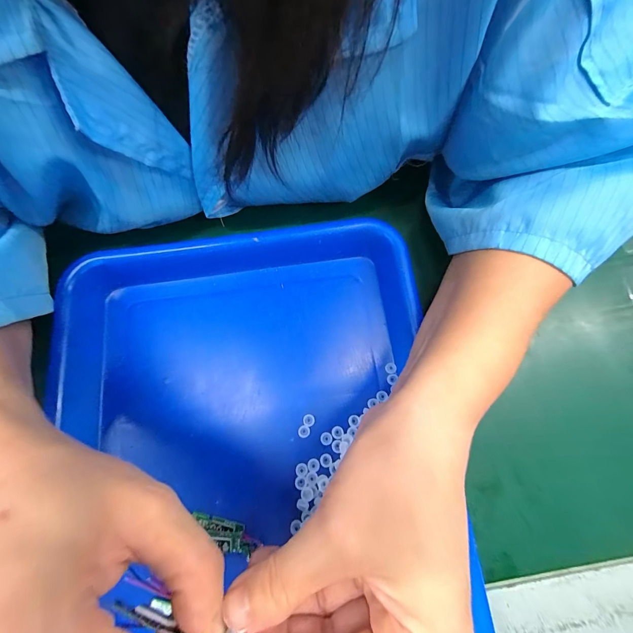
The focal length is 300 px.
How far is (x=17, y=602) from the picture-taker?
0.07 m

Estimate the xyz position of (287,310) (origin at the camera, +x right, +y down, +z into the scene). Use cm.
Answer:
(-2.3, -0.5, 23.5)

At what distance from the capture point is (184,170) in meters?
0.19

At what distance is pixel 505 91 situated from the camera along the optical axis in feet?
0.47

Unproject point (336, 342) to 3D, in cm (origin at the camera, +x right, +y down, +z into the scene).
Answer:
(1.5, 2.0, 22.8)

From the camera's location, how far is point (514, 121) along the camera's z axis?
0.494 ft

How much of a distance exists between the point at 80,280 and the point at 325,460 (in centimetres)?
21.2

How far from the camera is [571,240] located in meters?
0.15

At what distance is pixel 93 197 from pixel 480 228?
23.5 cm

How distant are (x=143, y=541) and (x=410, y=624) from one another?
0.300 feet

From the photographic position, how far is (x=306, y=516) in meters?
0.19

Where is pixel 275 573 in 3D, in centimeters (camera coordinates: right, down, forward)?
(-1.5, 9.3, 11.0)

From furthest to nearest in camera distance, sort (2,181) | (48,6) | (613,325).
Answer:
(613,325) > (2,181) > (48,6)

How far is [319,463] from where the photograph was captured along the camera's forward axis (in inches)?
7.82

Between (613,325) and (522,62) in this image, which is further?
(613,325)

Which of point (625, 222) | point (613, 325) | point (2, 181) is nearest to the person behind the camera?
point (625, 222)

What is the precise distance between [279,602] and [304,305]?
6.67 inches

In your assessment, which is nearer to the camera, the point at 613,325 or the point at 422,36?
the point at 422,36

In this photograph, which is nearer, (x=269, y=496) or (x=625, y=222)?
(x=625, y=222)

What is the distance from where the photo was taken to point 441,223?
8.34 inches

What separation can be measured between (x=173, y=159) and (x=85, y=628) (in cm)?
20.6

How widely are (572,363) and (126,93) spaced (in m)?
0.34

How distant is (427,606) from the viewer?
3.75 inches
